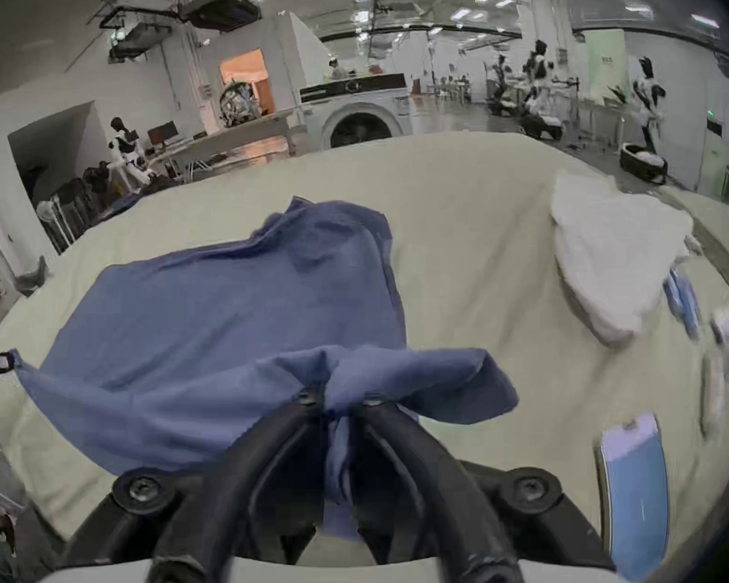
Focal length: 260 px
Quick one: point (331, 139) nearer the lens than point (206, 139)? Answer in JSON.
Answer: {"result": false}
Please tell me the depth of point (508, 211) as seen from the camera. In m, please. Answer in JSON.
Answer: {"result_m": 0.37}
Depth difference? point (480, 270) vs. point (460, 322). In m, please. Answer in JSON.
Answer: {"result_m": 0.04}
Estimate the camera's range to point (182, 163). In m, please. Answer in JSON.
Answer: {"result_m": 1.16}
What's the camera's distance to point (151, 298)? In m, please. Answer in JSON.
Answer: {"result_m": 0.32}
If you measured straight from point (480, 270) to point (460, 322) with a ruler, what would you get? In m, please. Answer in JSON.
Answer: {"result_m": 0.08}
